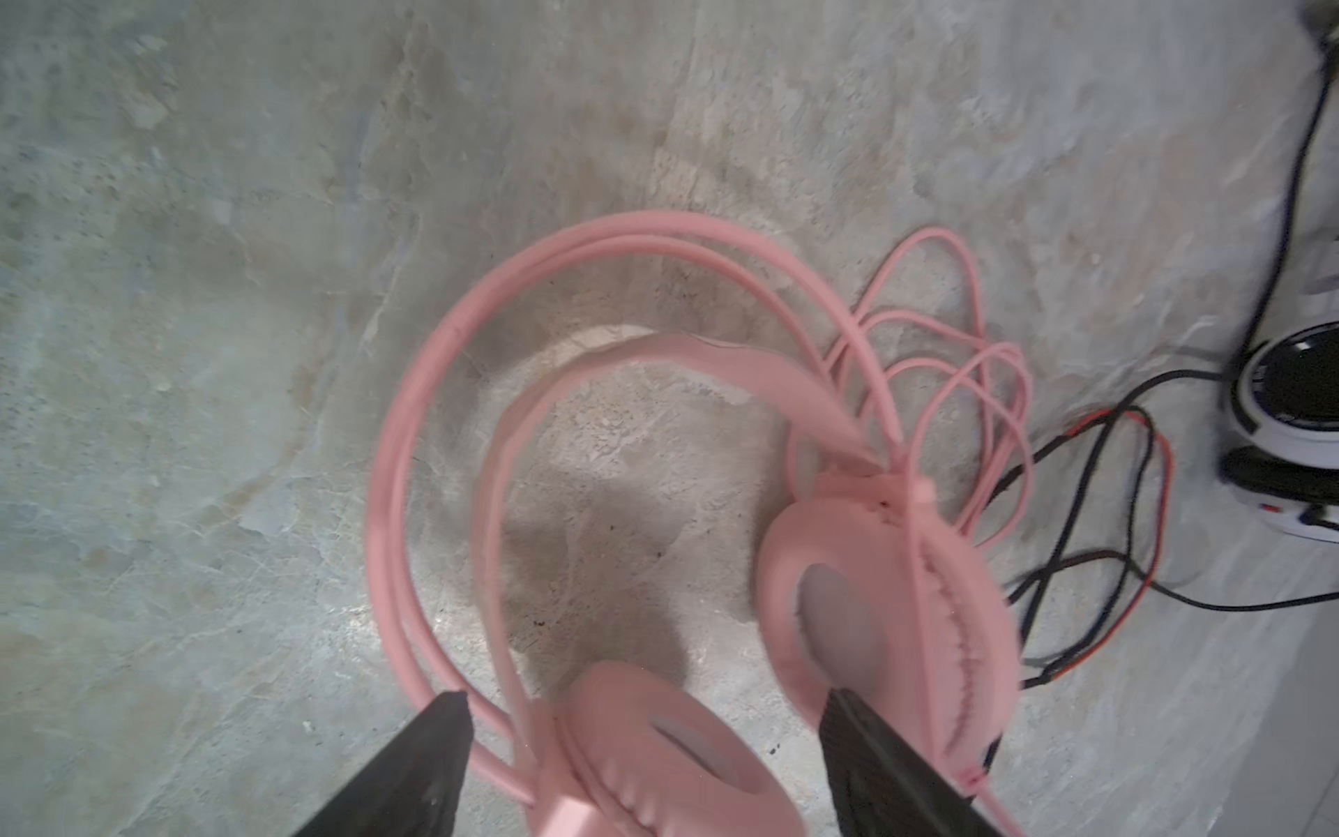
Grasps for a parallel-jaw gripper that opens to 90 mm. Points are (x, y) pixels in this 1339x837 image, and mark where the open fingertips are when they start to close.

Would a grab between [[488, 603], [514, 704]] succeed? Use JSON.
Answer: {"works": true}

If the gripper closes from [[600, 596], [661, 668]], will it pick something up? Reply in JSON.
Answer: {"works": false, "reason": "misses"}

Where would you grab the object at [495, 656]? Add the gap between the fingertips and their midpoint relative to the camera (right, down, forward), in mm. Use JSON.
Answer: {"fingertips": [[469, 608], [550, 686]], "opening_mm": 50, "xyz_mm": [-54, 77, 190]}

